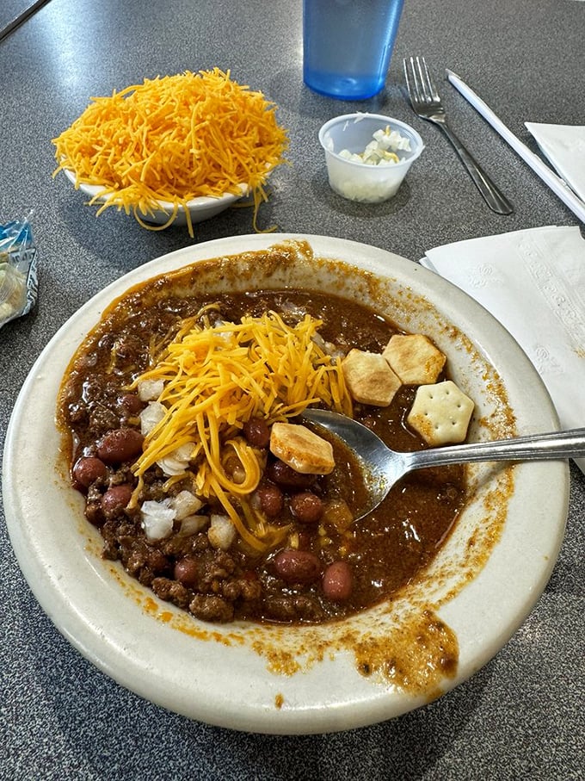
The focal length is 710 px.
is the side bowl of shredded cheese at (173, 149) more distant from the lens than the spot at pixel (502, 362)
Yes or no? yes
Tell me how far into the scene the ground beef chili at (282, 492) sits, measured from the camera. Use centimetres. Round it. Roughly 27 cm.
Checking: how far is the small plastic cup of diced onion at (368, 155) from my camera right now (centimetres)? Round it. Around 41 cm.
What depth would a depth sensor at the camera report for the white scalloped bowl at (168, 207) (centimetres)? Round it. 36 cm or so.
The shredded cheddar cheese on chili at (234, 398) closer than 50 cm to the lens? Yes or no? yes
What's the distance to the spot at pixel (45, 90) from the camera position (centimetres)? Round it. Around 49 cm.
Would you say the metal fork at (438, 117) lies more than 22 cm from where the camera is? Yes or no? yes
